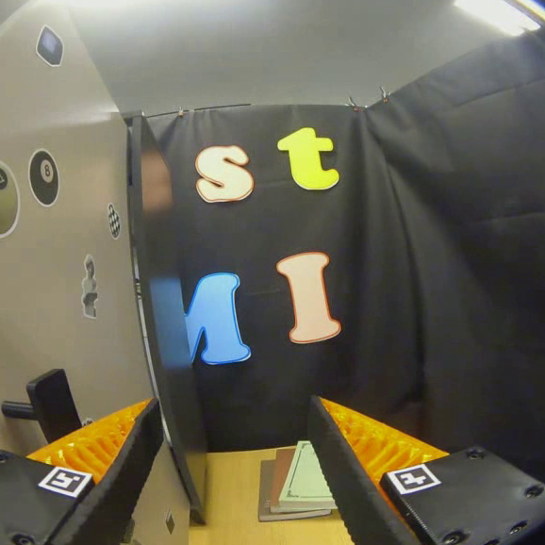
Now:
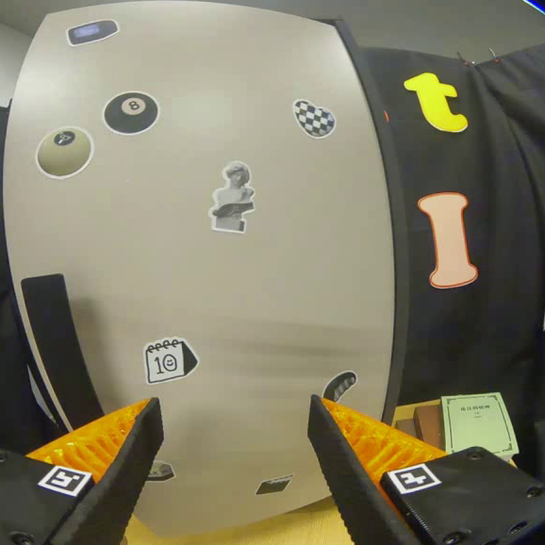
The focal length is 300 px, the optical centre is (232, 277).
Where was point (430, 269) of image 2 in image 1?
[289, 326]
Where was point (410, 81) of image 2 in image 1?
[285, 140]
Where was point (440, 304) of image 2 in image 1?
[307, 356]
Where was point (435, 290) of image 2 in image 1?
[296, 345]
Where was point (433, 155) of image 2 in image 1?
[296, 216]
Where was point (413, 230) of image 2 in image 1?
[267, 293]
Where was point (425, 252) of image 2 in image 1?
[282, 311]
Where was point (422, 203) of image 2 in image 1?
[281, 265]
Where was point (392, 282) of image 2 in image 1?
[145, 352]
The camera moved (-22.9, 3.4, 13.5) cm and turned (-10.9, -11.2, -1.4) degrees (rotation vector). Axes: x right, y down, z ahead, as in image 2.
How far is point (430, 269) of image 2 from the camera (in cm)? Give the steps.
Same point in image 1: (289, 326)
Lens distortion: too large to triangulate
Depth by eye ≈ 74.2 cm
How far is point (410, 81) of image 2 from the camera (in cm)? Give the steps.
Same point in image 1: (285, 140)
Lens distortion: too large to triangulate
Depth by eye ≈ 69.0 cm
